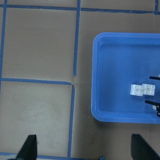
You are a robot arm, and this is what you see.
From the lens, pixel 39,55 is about 49.6 cm away.
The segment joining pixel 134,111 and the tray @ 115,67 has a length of 15.3 cm.
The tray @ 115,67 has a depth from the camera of 49.5 cm.
